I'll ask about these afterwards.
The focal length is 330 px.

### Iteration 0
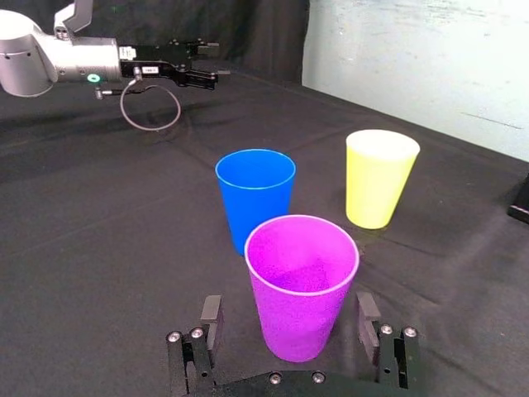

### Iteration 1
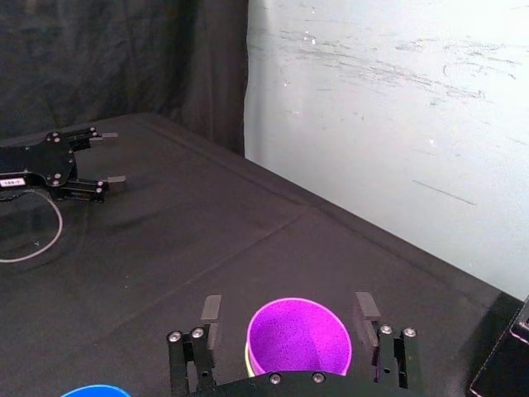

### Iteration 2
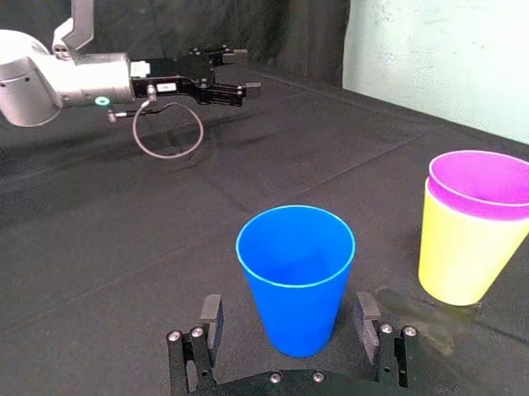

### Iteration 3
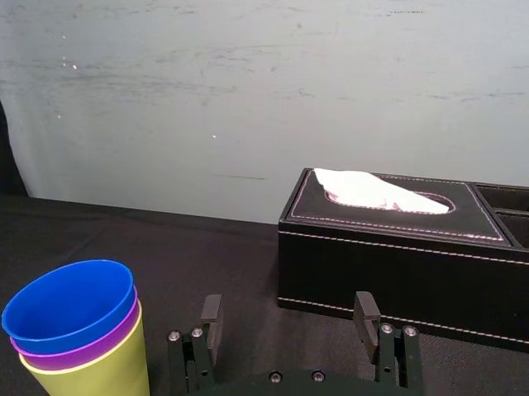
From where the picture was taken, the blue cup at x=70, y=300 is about 207mm away.
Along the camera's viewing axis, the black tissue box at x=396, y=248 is 249mm out.
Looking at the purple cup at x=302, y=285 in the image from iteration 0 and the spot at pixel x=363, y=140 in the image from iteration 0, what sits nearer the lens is the purple cup at x=302, y=285 in the image from iteration 0.
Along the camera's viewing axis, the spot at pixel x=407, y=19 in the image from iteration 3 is 512mm out.
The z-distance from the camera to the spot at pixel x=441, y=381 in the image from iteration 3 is 240mm.
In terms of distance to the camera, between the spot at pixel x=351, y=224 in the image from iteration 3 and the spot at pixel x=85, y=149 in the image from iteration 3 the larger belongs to the spot at pixel x=85, y=149 in the image from iteration 3.
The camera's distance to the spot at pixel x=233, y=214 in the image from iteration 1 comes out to 470mm.
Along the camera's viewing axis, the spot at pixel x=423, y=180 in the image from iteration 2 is 358mm out.
